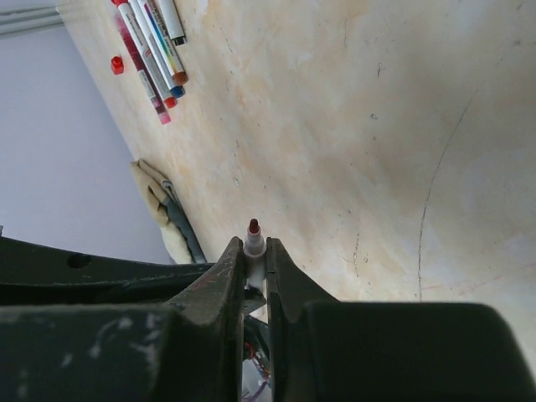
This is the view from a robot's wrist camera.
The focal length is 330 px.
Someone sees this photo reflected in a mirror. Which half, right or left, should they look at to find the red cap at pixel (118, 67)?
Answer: right
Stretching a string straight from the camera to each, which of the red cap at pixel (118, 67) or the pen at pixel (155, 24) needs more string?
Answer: the red cap
